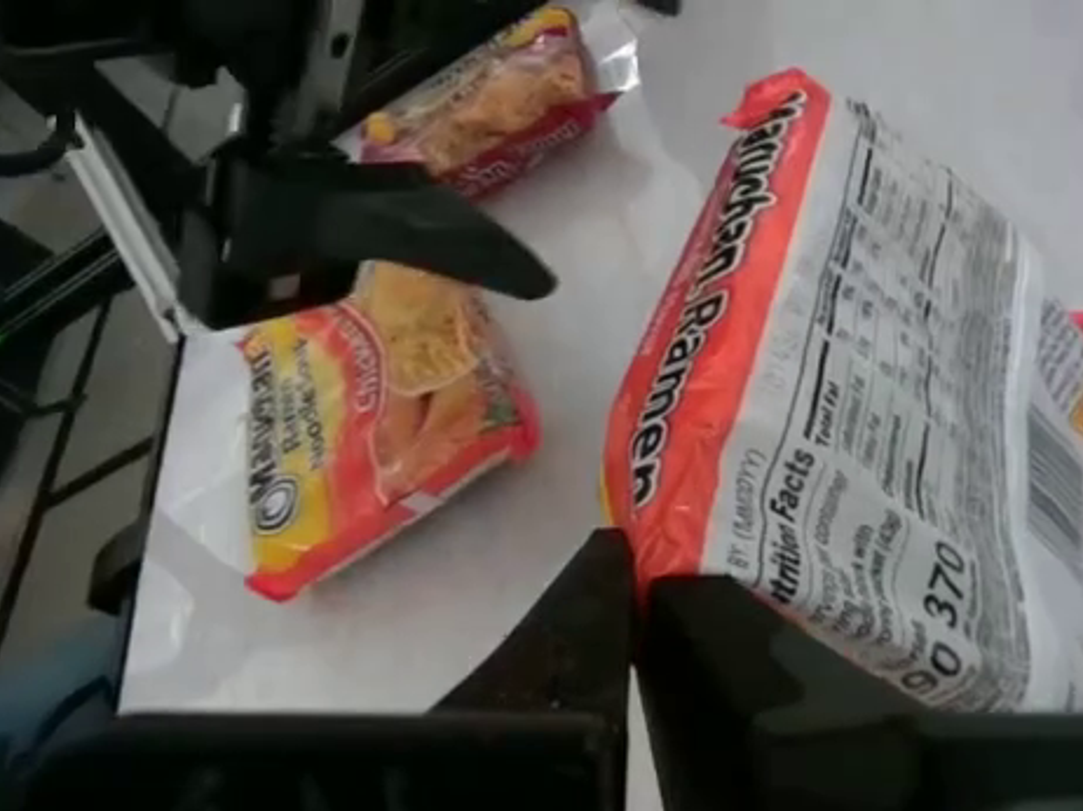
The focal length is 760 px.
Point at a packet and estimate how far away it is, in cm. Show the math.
Pixel: (390, 413)
Edges: (250, 475), (495, 331)
Span in the image = √((495 − 250)² + (475 − 331)²) = 284 px
Real span ≈ 10.6 cm
Distance from the camera = focal length × real span / span in the image = 760 × 10.6 / 284 = 28.4 cm
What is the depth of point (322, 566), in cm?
25.3
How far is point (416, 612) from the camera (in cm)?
24.8
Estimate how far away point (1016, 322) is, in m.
0.15
